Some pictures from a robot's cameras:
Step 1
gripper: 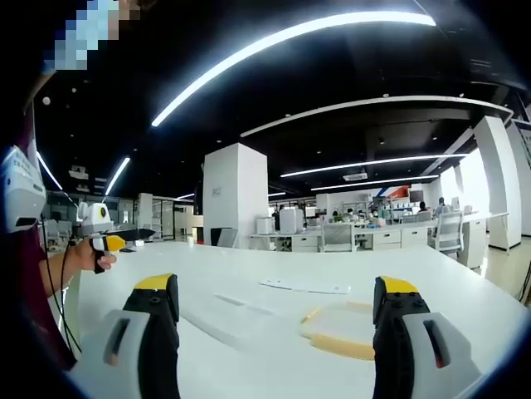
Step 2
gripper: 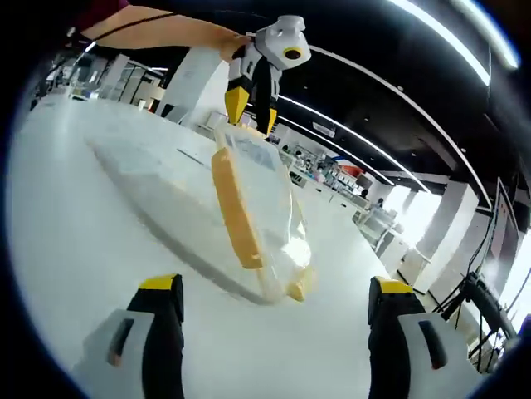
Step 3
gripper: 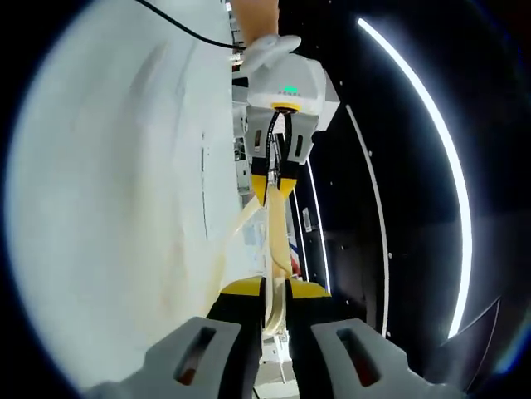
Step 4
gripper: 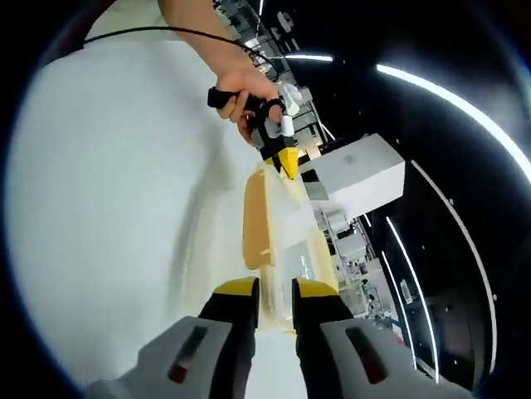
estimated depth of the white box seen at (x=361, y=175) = 2.7 m.
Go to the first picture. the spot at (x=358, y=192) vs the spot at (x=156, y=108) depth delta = 3.2 m.
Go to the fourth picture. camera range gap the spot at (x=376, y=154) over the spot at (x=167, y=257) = 2.7 m.
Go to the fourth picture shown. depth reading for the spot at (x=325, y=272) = 0.2 m.
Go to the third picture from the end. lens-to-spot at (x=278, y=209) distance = 0.2 m.
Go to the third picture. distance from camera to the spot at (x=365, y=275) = 3.2 m.
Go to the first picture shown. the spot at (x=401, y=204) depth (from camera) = 4.9 m.
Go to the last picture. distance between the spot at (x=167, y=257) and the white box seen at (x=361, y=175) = 3.1 m.
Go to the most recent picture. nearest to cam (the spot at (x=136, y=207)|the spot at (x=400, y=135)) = The spot at (x=136, y=207).
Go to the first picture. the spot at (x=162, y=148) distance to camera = 3.3 m.
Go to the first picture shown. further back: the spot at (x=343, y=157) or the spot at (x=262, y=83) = The spot at (x=343, y=157).
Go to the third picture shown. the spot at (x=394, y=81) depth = 1.6 m.
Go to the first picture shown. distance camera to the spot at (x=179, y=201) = 5.9 m.
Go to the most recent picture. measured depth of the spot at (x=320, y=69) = 4.0 m.
